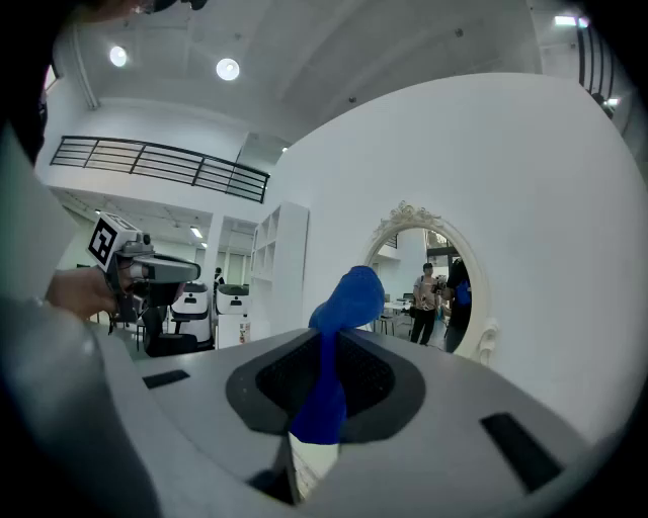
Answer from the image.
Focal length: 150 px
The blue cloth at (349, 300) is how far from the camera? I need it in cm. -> 11
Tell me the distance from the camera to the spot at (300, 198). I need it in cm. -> 154
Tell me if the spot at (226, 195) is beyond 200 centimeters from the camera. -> yes
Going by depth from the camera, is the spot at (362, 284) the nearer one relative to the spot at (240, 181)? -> yes
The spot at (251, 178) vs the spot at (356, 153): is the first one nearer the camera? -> no
